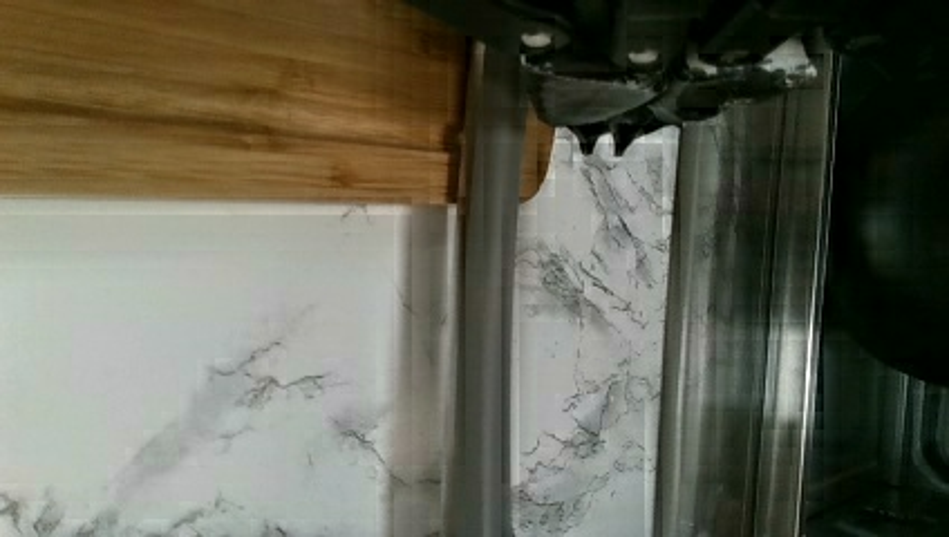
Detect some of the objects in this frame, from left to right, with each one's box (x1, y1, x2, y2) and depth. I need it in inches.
- wooden cutting board: [0, 0, 468, 204]; 6.8 in
- grey metal bar: [448, 49, 526, 537]; 7.0 in
- grey metal bar: [656, 63, 835, 537]; 12.7 in

